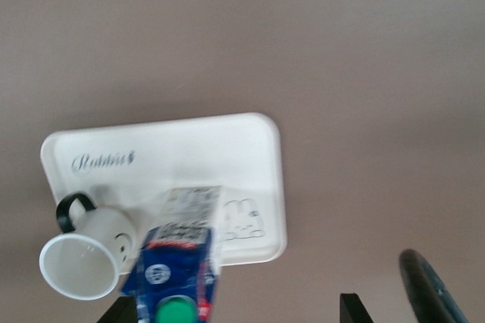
(1) Length of the cup (longest side)? No need to be exact.
Solution: 120 mm
(2) how wide would u say the cup is
No need to be exact.
Solution: 84 mm
